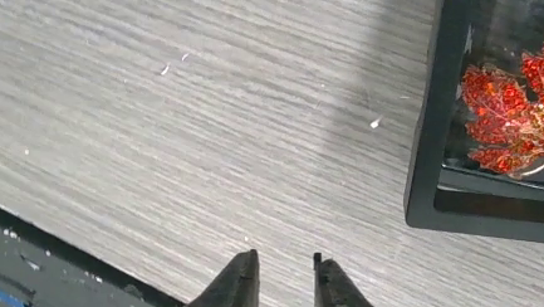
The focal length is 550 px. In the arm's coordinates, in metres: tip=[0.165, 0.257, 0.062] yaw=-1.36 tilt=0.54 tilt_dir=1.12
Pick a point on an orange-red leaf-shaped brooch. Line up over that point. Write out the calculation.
Orange-red leaf-shaped brooch: at (533, 133)
Going straight down, the gripper lands at: (349, 185)
Offset right in the image ≈ 0.054 m
Offset up in the image ≈ 0.037 m
Image right, in the arm's axes = (cos(yaw), sin(yaw)) = (cos(-1.36), sin(-1.36)) = (0.209, -0.978)
Image up, in the arm's axes = (-sin(yaw), cos(yaw)) = (0.978, 0.209)
Move = offset right * image right + offset up * image up = 0.054 * (0.209, -0.978) + 0.037 * (0.978, 0.209) = (0.047, -0.045) m
Target = tip + move = (0.165, 0.257) + (0.047, -0.045) = (0.212, 0.212) m
Length of the move = sqrt(0.047^2 + (-0.045)^2) = 0.065 m
Lined up before moving (within 0.02 m)? 0.065 >= 0.02, so no
